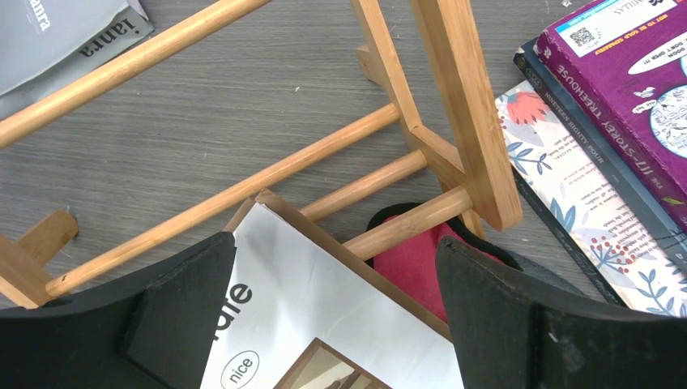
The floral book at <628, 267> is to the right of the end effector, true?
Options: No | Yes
Yes
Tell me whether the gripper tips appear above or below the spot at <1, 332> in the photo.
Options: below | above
above
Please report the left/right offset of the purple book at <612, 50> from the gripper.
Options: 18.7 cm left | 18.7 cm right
18.7 cm right
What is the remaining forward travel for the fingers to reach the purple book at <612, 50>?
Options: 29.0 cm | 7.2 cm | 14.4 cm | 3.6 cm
14.4 cm
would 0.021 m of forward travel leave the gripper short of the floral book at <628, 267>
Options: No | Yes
Yes
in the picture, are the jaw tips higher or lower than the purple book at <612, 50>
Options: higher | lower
lower
